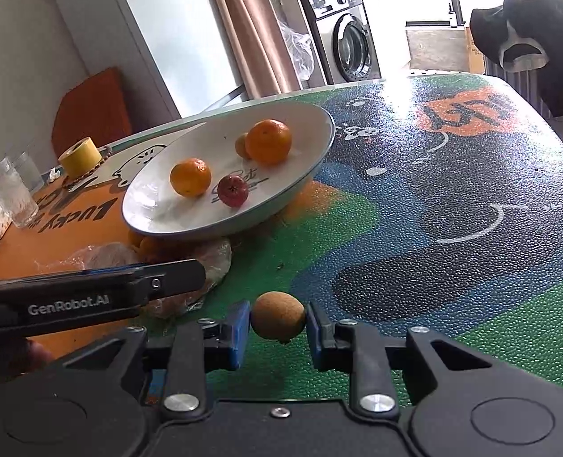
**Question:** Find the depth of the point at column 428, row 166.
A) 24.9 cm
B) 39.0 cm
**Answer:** A)

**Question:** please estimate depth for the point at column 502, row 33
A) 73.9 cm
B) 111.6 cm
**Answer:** A)

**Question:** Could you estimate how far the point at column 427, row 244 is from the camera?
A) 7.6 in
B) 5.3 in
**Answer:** A)

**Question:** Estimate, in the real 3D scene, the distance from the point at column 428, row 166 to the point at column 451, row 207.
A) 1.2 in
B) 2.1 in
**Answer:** B)

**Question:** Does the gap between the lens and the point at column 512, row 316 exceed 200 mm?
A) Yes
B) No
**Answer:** B)

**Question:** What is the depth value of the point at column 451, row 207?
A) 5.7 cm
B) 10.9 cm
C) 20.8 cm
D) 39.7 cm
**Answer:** C)

